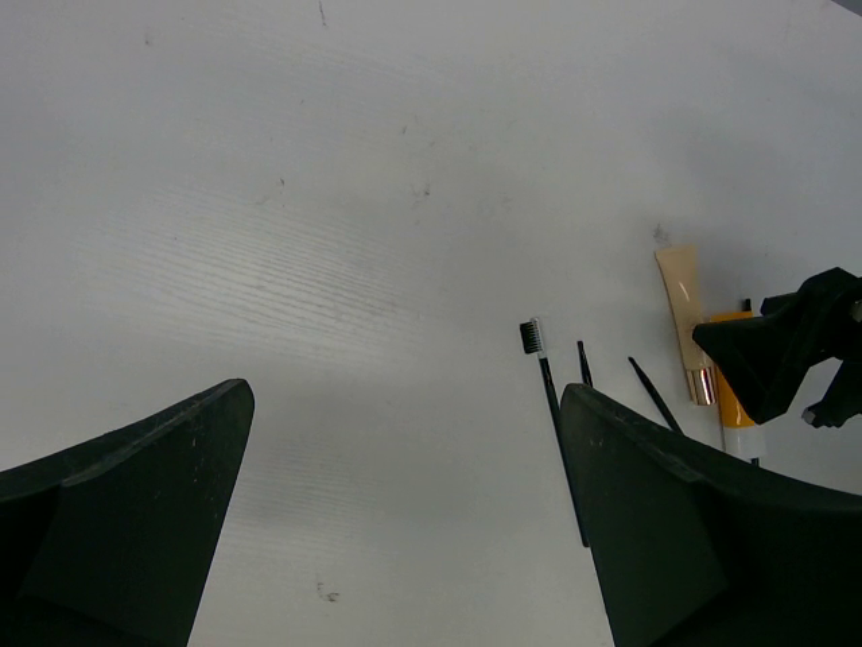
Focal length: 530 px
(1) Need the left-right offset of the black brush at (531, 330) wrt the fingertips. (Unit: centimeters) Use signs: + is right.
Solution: 7.9
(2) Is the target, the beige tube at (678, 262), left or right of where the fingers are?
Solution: right
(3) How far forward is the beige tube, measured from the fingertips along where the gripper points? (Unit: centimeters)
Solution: 22.1
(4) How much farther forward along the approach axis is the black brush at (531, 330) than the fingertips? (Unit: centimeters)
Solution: 15.8
